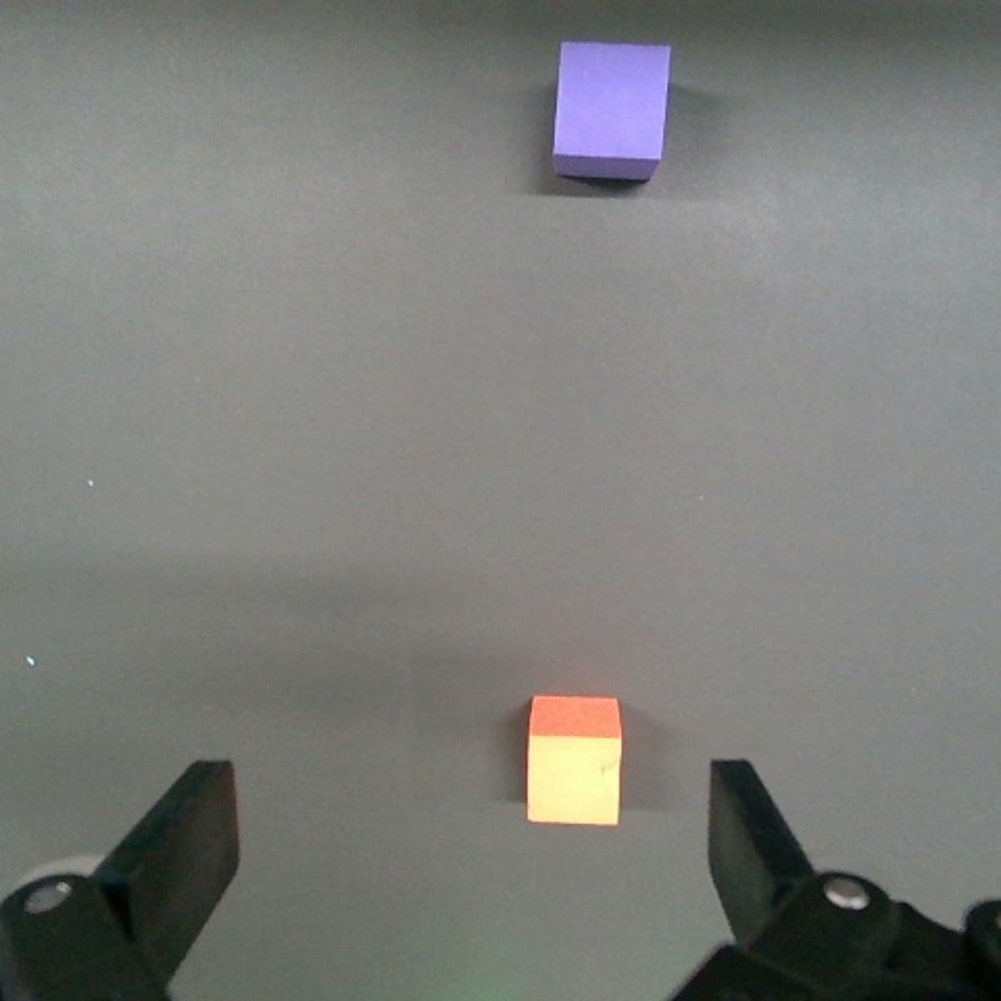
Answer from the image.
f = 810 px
[INFO] farthest of the purple block at column 609, row 109 and the orange block at column 572, row 762: the orange block
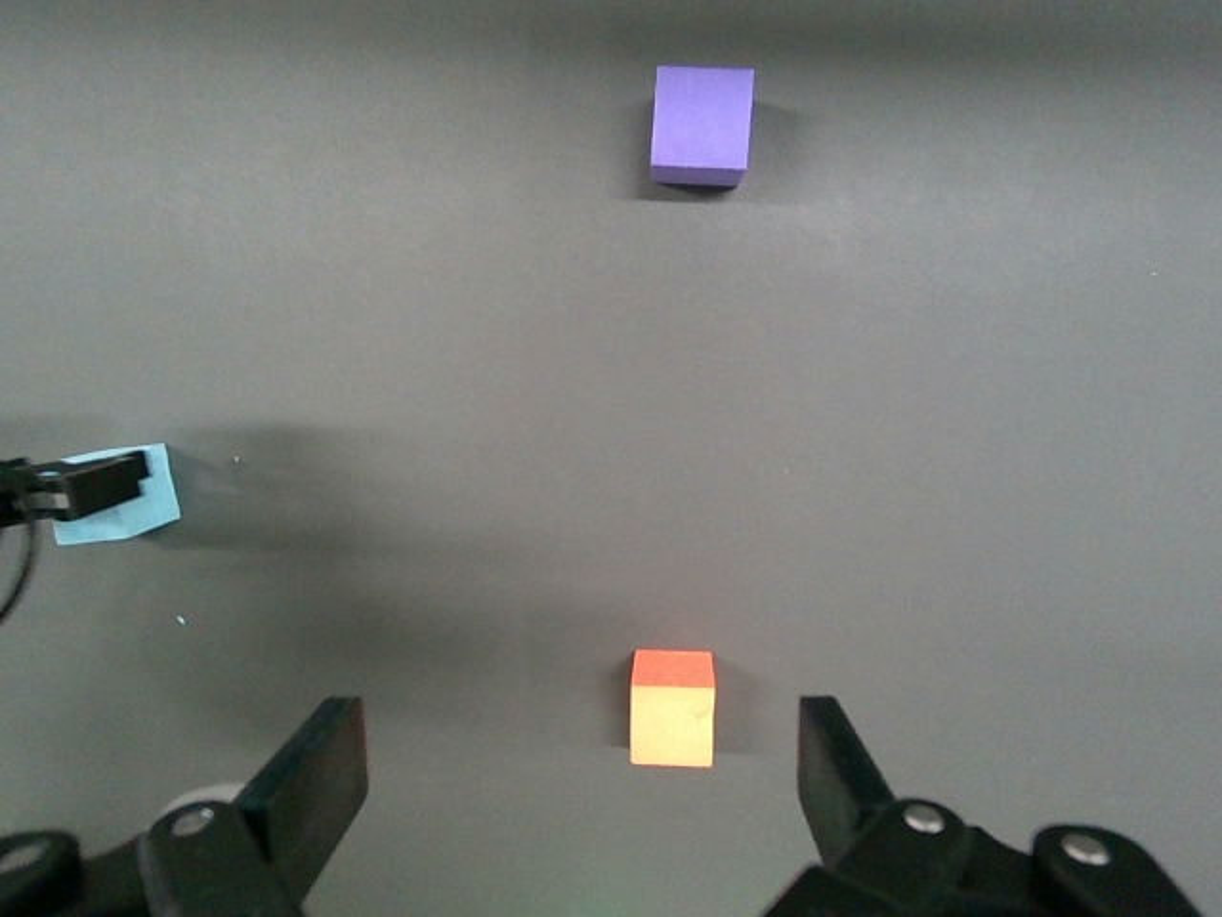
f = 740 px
[INFO] farthest of the blue block at column 157, row 501 and the purple block at column 699, row 125: the blue block
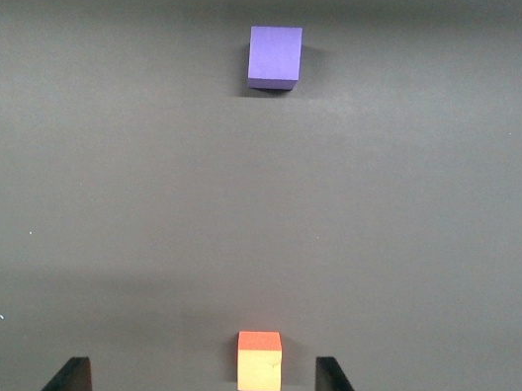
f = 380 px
[INFO] farthest of the orange block at column 259, row 361 and the purple block at column 275, row 56: the orange block
